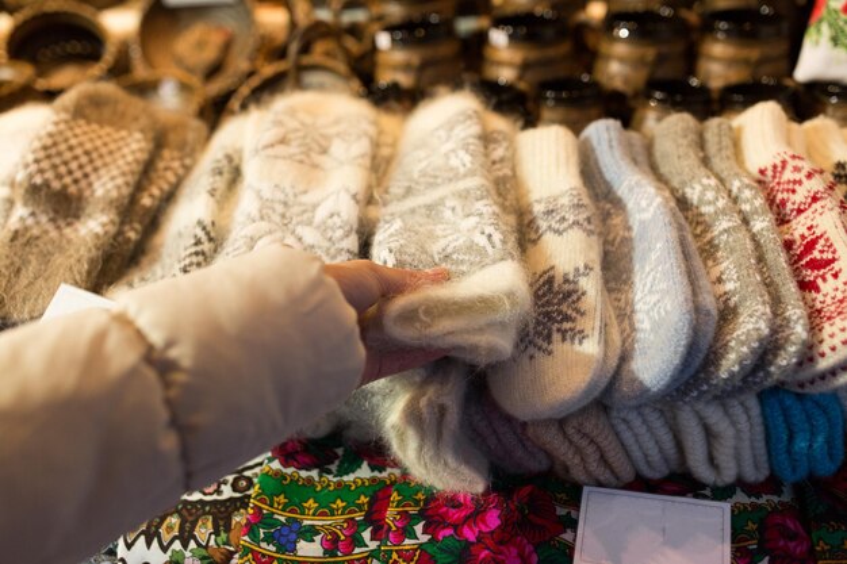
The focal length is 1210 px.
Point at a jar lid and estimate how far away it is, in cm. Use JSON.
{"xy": [746, 25], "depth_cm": 122.6}
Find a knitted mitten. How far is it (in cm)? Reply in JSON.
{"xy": [555, 287], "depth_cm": 92.3}
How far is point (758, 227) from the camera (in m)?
0.937
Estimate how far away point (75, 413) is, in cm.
72.4
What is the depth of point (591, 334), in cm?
88.3
